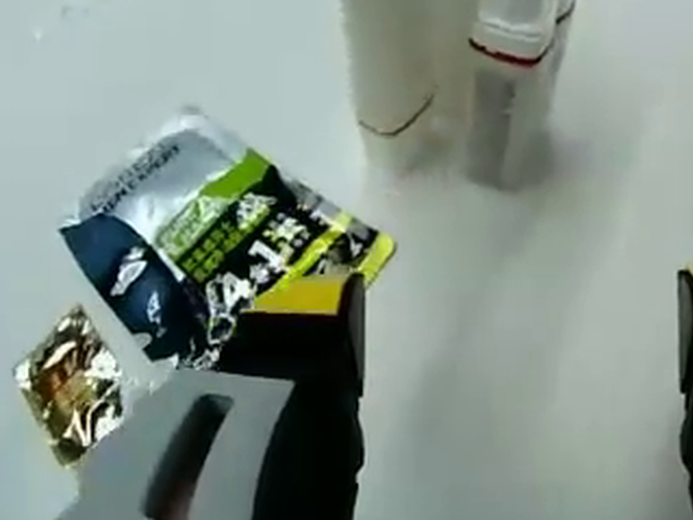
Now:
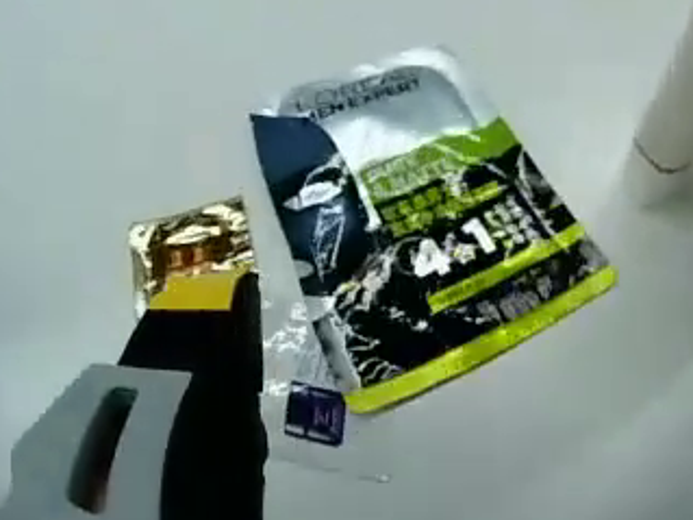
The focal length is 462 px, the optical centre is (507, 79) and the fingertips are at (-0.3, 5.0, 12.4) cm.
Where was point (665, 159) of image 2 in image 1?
[386, 124]
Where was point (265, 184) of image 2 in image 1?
[90, 284]
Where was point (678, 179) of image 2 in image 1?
[416, 137]
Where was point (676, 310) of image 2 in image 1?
[460, 248]
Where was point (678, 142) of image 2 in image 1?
[388, 104]
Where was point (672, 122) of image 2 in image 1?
[373, 91]
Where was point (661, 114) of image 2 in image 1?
[361, 88]
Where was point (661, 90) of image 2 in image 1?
[354, 65]
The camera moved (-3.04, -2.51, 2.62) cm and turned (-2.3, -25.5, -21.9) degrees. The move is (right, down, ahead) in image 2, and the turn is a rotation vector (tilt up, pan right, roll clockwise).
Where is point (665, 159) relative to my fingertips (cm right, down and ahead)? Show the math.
In image 1: (386, 124)
Lens distortion: too large to triangulate
Depth ≈ 17.4 cm
Right of the camera ≈ 6.3 cm
Down from the camera ≈ 3.2 cm
Offset = (right, down, depth) − fingertips = (6.3, 3.2, 17.4) − (-0.3, 5.0, 12.4) = (6.6, -1.8, 5.0) cm
Is that point where the fingertips would close? no
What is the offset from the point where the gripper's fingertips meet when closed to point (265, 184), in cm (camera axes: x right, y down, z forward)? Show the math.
In image 1: (90, 284)
Lens distortion: too large to triangulate
Depth ≈ 18.7 cm
Right of the camera ≈ -11.2 cm
Down from the camera ≈ 4.9 cm
Offset = (right, down, depth) − fingertips = (-11.2, 4.9, 18.7) − (-0.3, 5.0, 12.4) = (-10.9, -0.1, 6.3) cm
Is that point where the fingertips would close? no
